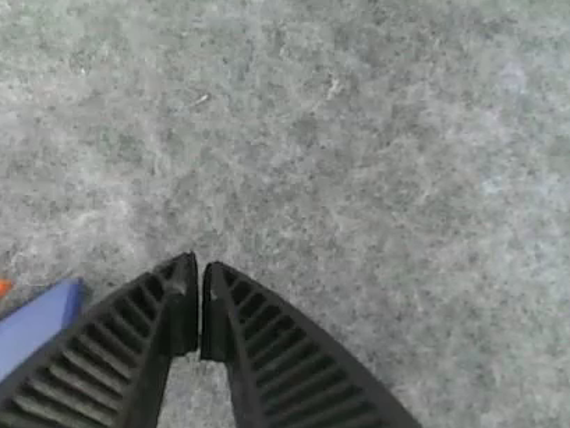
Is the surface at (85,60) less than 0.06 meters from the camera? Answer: Nope
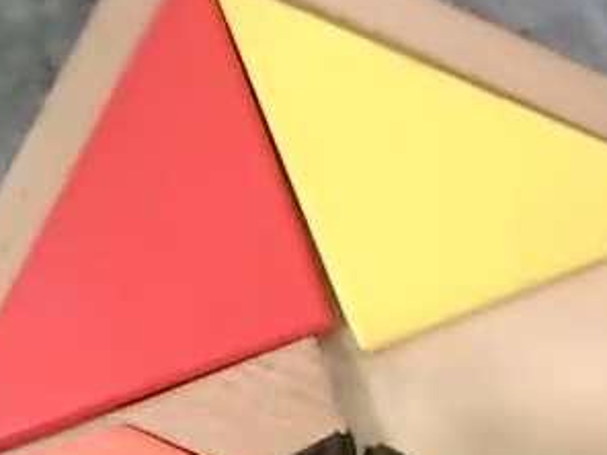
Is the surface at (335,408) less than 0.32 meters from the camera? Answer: Yep
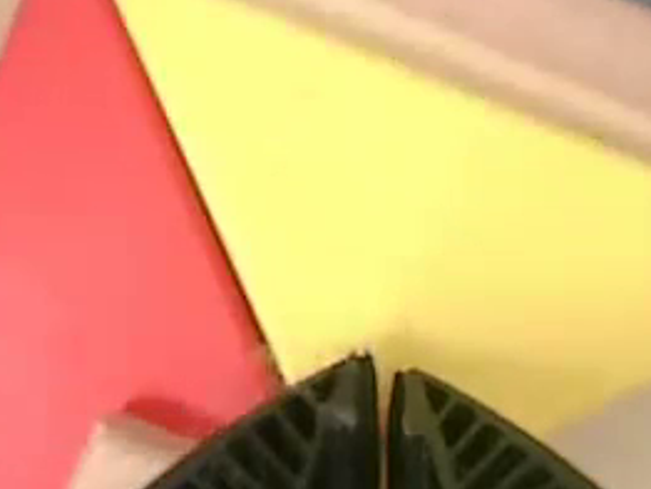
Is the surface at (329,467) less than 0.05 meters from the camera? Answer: Nope
